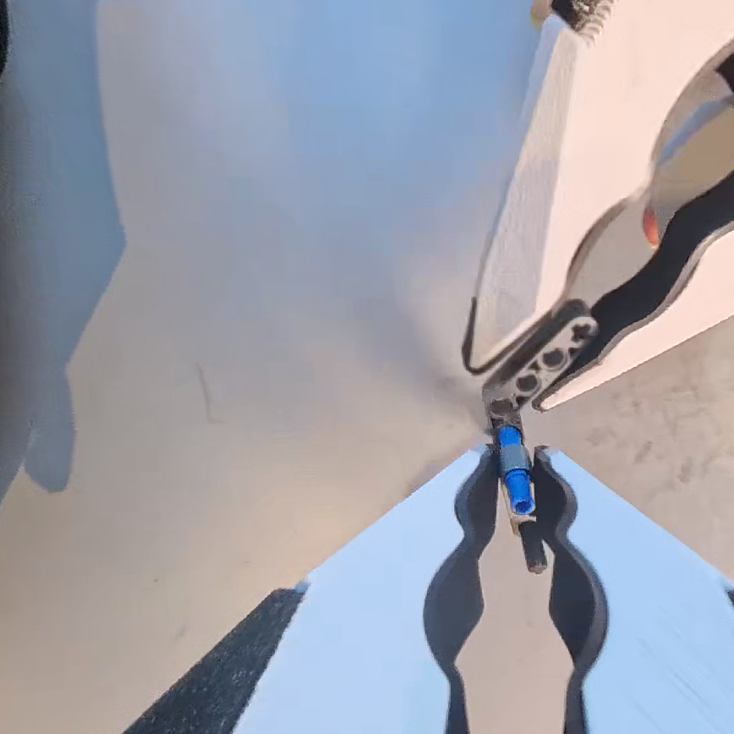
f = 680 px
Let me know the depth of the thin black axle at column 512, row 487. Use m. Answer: 0.13m
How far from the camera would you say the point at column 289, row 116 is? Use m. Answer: 0.21m
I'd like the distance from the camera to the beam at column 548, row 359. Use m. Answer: 0.15m
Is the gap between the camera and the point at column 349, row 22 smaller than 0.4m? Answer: Yep
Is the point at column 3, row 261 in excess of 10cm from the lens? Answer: Yep
